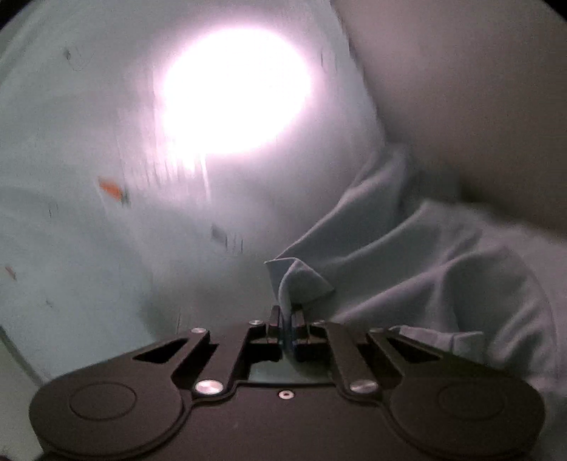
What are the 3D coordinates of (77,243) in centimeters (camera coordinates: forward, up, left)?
(39.2, 0.5, 41.2)

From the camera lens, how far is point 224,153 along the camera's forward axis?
1.102 ft

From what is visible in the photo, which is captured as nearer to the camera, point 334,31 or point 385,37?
point 385,37

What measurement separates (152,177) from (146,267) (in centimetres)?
15.9

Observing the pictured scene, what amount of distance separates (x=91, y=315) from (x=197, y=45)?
1.888 feet

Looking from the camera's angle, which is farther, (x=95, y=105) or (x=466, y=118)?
(x=95, y=105)

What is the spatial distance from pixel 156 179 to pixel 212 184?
0.090 m

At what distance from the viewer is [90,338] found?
0.488 m

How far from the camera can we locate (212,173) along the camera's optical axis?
34.6 cm

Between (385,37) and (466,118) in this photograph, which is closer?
(466,118)

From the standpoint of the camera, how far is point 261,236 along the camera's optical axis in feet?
1.253

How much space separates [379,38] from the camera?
192 millimetres

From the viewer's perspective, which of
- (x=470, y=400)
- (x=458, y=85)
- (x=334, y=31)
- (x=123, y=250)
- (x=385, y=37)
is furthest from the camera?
(x=123, y=250)

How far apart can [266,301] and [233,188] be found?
0.192 m

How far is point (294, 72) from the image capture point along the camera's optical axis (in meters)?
0.306

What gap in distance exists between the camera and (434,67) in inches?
5.67

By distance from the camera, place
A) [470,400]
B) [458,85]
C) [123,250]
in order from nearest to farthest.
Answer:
[470,400] < [458,85] < [123,250]

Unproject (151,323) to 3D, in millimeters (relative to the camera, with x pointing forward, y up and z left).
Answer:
(461, -154, 275)

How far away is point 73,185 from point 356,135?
0.484 metres

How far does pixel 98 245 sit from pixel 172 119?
26.8 centimetres

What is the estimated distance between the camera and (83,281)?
0.425 meters

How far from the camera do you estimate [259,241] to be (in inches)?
15.14

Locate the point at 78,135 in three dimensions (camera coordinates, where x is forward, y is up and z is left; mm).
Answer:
(311, 189, 358)
